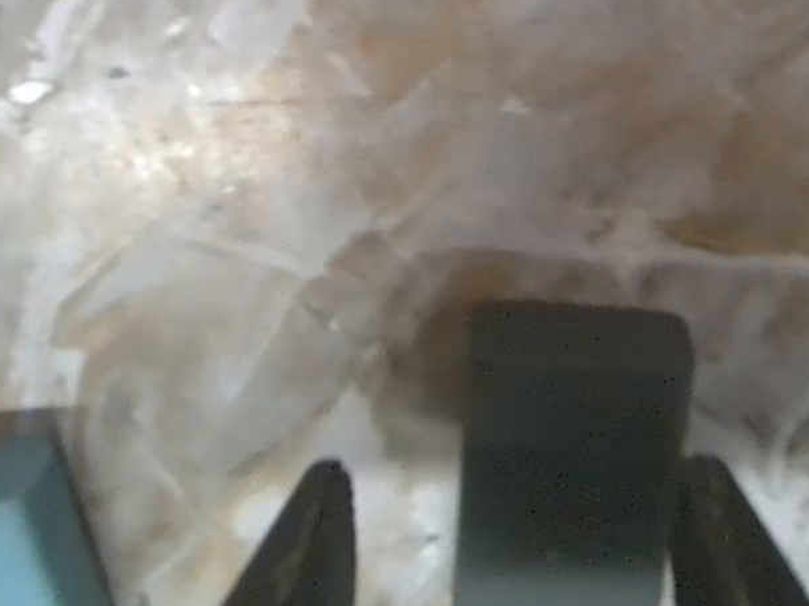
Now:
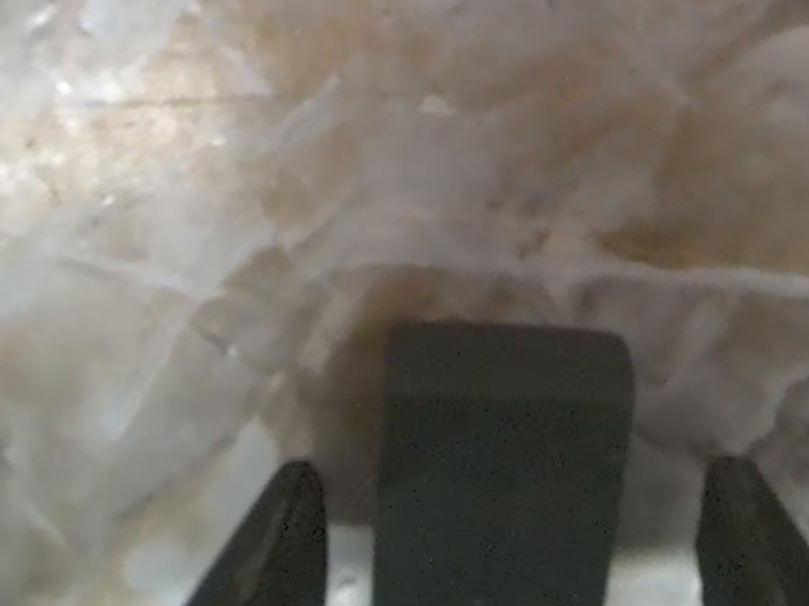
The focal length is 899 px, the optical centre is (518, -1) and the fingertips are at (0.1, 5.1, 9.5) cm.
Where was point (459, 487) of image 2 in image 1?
[532, 452]
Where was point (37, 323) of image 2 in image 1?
[165, 297]
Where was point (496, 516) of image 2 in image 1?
[570, 476]
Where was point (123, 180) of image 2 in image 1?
[241, 170]
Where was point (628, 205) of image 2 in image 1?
[688, 196]
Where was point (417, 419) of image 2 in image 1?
[495, 390]
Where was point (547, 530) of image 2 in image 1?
[611, 491]
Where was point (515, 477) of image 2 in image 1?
[583, 444]
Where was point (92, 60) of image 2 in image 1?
[218, 65]
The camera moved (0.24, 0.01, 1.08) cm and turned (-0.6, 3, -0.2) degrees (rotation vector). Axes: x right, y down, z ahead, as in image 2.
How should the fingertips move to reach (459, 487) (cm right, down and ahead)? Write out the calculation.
Match in image 1: (532, 452)
Lens distortion: small
Corrected for the turn = (532, 452) rotated by (0.6, -3, 0.2) degrees = (483, 440)
Shift in y = 440 - 487 = -47 px
Pixels from centre = 440 - (-1) = 441 px
Depth = (focal length · move down - pixels from centre · move ahead) / shift = (899 · 0.01 - 441 · 1.08) / (-47) = (8.99 - 476.28) / (-47) = -467.29 / (-47) = 9.9 cm
Right of the camera ≈ -0.7 cm
Down from the camera ≈ 5.0 cm
Offset = (right, down, depth) - fingertips = (-0.7, 5.0, 9.9) - (0.1, 5.1, 9.5) = (-0.8, -0.1, 0.4) cm
Between the fingers? yes
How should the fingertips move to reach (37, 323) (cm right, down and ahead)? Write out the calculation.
Match in image 1: (165, 297)
Lens distortion: small
Corrected for the turn = (165, 297) rotated by (0.6, -3, 0.2) degrees = (110, 292)
Shift in x = 110 - 37 = 73 px
Pixels from centre = 110 - 518 = -408 px
Depth = (focal length · move right - pixels from centre · move ahead) / shift = (899 · 0.24 - (-408) · 1.08) / 73 = (215.76 - (-440.64)) / 73 = 656.4 / 73 = 9.0 cm
Right of the camera ≈ -4.8 cm
Down from the camera ≈ 3.0 cm
Offset = (right, down, depth) - fingertips = (-4.8, 3.0, 9.0) - (0.1, 5.1, 9.5) = (-4.9, -2.1, -0.5) cm
Between the fingers? no
